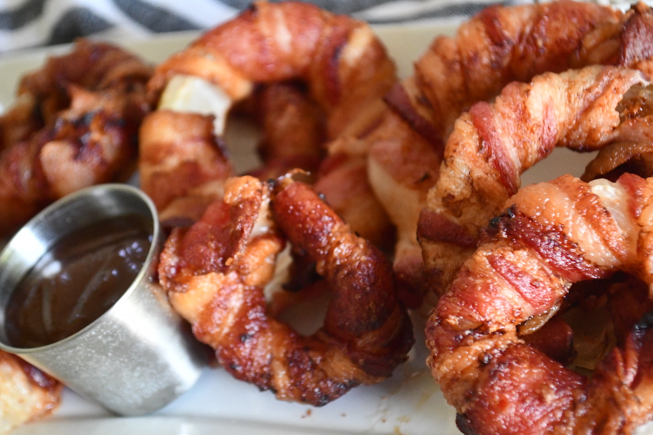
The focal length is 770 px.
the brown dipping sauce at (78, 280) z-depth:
232 millimetres
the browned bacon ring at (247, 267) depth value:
221 millimetres
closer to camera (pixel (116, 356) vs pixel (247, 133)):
pixel (116, 356)
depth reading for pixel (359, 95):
274 millimetres
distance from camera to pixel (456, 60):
232 millimetres
